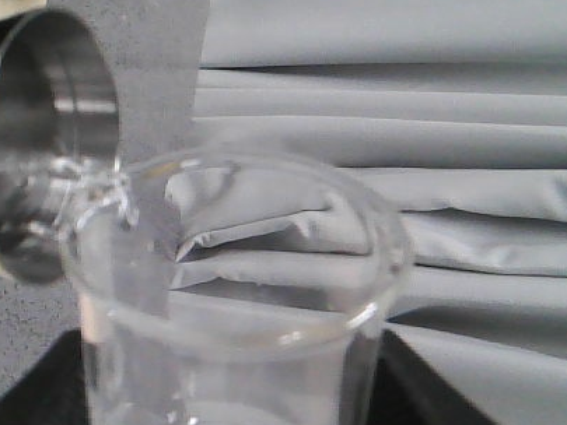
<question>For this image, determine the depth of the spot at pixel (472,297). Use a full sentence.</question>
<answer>The estimated depth of the spot at pixel (472,297) from the camera is 59.2 cm.</answer>
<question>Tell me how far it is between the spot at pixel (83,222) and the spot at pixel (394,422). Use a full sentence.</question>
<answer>The actual distance between the spot at pixel (83,222) and the spot at pixel (394,422) is close to 5.1 cm.</answer>
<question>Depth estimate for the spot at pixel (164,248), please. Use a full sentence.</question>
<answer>The spot at pixel (164,248) has a depth from the camera of 9.5 cm.</answer>
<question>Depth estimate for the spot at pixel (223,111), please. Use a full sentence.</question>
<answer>The estimated depth of the spot at pixel (223,111) from the camera is 68.3 cm.</answer>
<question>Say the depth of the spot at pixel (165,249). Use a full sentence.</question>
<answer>Seen from the camera, the spot at pixel (165,249) lies at a depth of 9.5 cm.</answer>
